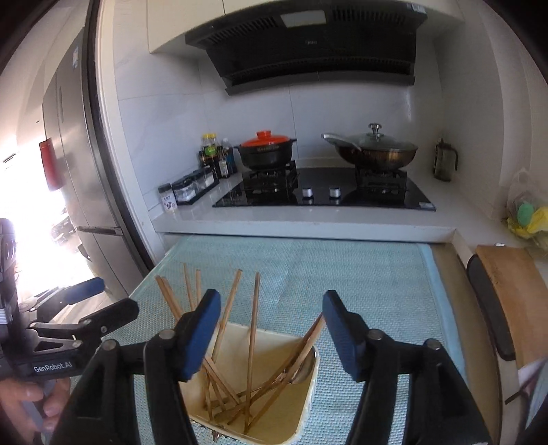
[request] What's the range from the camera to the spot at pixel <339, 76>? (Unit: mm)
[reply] ~658 mm
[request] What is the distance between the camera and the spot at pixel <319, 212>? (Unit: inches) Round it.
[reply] ~22 in
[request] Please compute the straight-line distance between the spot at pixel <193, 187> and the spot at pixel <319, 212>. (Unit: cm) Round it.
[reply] ~54 cm
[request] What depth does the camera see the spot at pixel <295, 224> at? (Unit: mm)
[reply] ~549 mm
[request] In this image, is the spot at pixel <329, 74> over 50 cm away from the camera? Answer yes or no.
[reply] yes
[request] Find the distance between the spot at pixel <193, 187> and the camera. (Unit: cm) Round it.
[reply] ~82 cm
